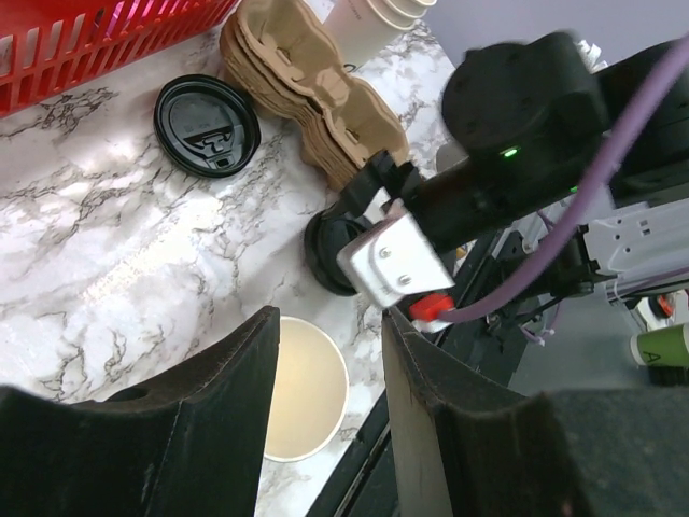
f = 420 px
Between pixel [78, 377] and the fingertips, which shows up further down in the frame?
pixel [78, 377]
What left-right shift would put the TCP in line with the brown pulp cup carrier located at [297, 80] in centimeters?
4.2 cm left
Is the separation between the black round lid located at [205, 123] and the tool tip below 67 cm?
yes
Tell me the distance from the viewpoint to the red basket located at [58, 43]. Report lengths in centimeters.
26.0 cm
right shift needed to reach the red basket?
no
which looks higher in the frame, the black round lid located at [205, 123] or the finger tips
the black round lid located at [205, 123]
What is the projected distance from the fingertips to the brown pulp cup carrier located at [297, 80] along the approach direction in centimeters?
32.0 cm
